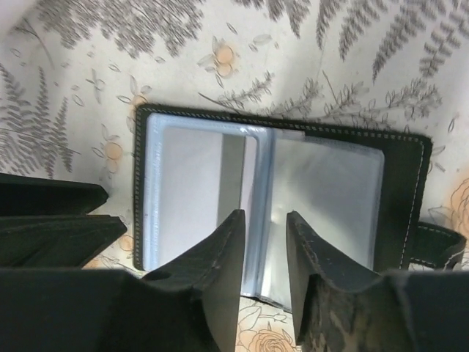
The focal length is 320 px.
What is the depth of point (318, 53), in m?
0.156
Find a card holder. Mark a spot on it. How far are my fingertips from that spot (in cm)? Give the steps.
Where the fingertips would meet: at (265, 218), depth ≈ 14.9 cm
Card holder: at (340, 174), depth ≈ 15.8 cm
Ahead = object depth − fingertip depth = 15.8 − 14.9 = 0.9 cm
Right of the fingertips ≈ 3.7 cm
Down from the fingertips ≈ -2.1 cm
Straight-line distance = √(ahead² + right² + down²) = √(0.9² + 3.7² + (-2.1)²) = 4.3 cm
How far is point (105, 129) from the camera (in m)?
0.200
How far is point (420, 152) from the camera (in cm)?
14.7
